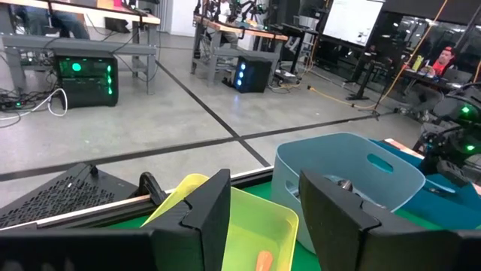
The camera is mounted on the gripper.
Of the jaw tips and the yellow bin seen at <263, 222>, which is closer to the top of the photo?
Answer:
The jaw tips
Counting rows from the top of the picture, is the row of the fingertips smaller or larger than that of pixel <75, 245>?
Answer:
Smaller
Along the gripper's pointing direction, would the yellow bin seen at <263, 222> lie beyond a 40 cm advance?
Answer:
No
